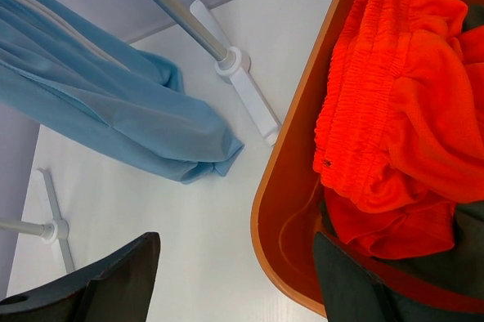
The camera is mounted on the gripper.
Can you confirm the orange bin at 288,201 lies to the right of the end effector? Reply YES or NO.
YES
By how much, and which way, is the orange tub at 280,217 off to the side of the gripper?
46 mm to the right
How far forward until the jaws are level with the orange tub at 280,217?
~115 mm
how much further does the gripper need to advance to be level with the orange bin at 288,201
~133 mm
